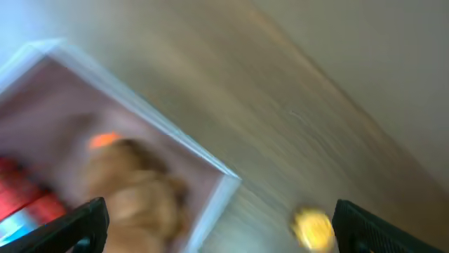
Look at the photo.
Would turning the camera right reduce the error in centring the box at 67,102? No.
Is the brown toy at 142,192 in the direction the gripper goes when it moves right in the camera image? No.
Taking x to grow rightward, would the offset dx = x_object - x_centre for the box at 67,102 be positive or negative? Negative.
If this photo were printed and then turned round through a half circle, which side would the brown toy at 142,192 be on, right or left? Right.
